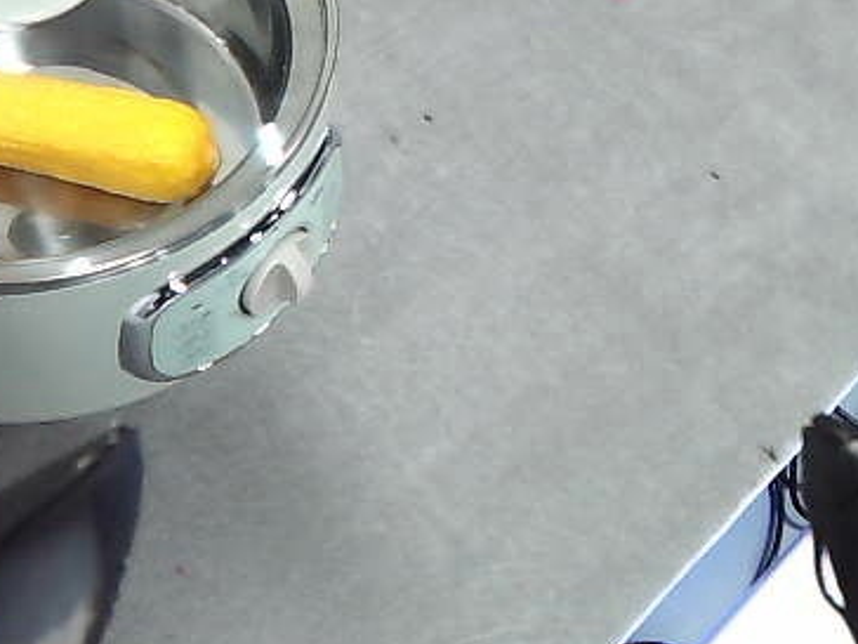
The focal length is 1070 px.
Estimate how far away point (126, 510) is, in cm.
12.6
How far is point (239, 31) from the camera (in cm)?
49.6
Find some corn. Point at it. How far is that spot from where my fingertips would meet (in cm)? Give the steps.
Where the fingertips would meet: at (471, 456), depth ≈ 13.3 cm
Corn: at (57, 128), depth ≈ 42.1 cm
Forward = object depth − fingertip depth = 42.1 − 13.3 = 28.8 cm
Right of the fingertips ≈ -16.3 cm
Down from the fingertips ≈ -7.1 cm
Distance = √(forward² + right² + down²) = √(28.8² + (-16.3)² + (-7.1)²) = 33.8 cm
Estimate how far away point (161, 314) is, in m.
0.38
